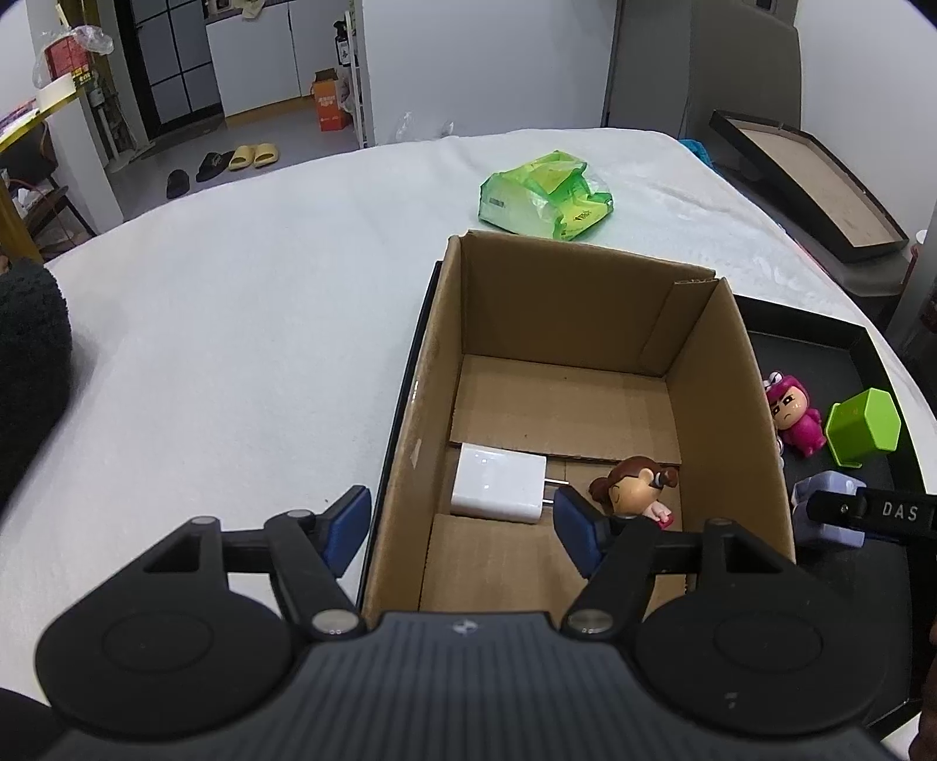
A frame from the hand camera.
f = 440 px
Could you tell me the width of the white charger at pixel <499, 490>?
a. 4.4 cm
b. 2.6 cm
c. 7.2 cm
a. 4.4 cm

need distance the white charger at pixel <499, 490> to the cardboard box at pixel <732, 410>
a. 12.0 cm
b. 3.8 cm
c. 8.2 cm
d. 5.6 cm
a. 12.0 cm

